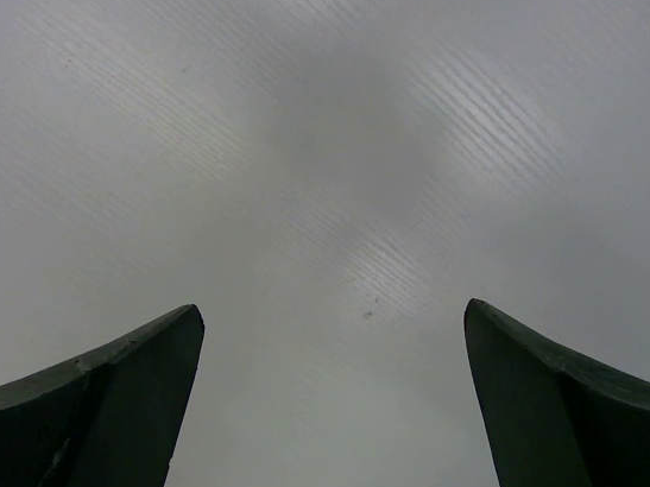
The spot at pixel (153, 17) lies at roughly 24cm from the camera.
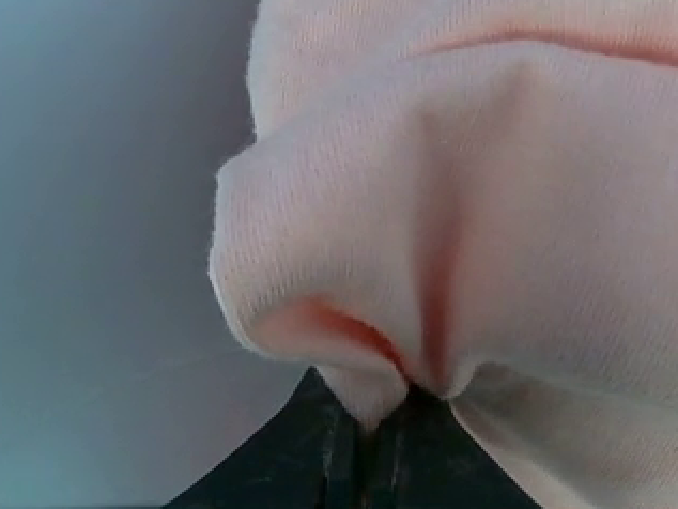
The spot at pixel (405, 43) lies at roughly 11cm from the camera.
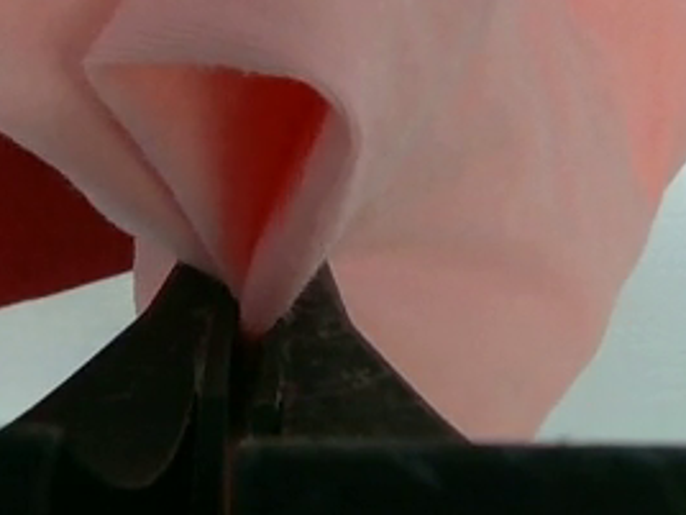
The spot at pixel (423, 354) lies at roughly 20cm from the camera.
